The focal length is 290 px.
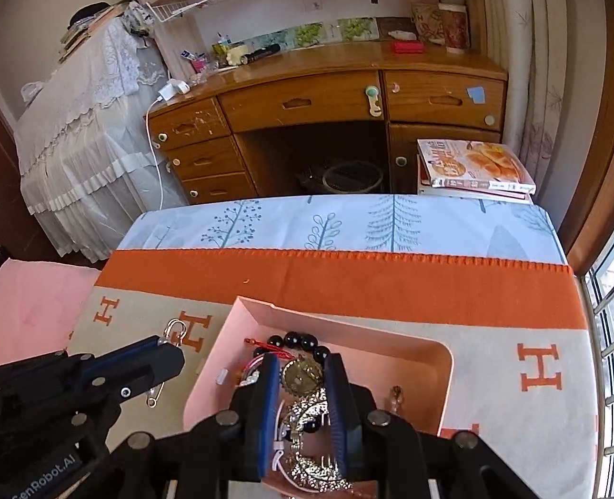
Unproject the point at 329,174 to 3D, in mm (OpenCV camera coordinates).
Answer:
(94, -311, 1170)

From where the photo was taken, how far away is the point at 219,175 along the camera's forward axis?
105.3cm

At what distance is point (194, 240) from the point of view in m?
0.390

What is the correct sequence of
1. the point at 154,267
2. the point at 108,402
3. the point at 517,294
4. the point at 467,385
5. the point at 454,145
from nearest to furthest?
the point at 108,402
the point at 467,385
the point at 517,294
the point at 154,267
the point at 454,145

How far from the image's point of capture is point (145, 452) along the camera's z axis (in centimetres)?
5.3

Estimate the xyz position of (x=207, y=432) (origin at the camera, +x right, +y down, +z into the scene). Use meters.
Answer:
(-0.027, 0.049, 0.064)

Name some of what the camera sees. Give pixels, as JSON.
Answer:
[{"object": "black bead bracelet", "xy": [300, 340]}, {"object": "beaded pin", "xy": [156, 394]}]

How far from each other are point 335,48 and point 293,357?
3.535 feet

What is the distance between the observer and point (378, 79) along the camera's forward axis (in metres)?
0.653

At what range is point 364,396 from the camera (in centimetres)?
8.7

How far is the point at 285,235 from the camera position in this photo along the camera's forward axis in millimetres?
350

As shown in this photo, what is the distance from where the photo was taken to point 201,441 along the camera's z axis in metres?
0.061

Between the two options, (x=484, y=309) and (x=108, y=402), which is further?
(x=484, y=309)

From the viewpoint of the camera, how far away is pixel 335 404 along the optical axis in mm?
82

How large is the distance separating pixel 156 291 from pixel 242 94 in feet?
2.258

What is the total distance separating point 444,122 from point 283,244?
632 mm

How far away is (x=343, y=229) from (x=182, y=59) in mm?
1191

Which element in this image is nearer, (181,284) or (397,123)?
(181,284)
